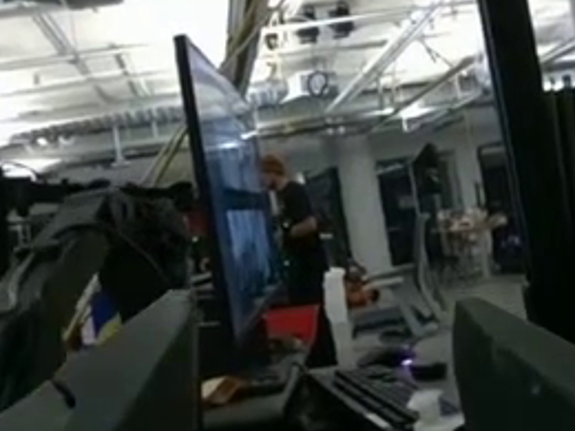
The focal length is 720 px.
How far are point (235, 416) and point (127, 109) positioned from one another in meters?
5.01

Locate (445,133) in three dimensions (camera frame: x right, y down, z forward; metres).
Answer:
(1.218, -0.635, 5.575)

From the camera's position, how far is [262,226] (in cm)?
135.1

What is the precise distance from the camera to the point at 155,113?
571.2cm

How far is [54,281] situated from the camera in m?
0.45

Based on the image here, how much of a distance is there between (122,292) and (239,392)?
47.2 cm

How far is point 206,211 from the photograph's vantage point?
3.118ft

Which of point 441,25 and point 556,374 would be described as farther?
point 441,25

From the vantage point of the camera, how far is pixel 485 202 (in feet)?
18.04

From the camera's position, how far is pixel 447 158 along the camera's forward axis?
18.203ft

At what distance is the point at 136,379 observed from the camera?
7.6 centimetres

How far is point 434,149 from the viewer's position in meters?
5.57

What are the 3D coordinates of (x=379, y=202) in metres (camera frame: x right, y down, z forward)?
(0.699, -0.104, 5.538)

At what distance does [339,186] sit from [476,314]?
18.092 ft

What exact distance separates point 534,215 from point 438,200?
4.97m

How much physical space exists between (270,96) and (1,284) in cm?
533.6

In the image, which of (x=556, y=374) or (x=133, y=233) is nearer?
(x=556, y=374)

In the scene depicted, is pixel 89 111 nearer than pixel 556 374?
No

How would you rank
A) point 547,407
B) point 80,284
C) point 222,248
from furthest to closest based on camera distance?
1. point 222,248
2. point 80,284
3. point 547,407

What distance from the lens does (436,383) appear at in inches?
48.31

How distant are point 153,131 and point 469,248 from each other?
263.4 centimetres

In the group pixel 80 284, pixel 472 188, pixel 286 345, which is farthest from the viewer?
pixel 472 188

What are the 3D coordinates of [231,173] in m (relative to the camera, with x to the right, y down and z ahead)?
(-0.089, -0.066, 1.118)
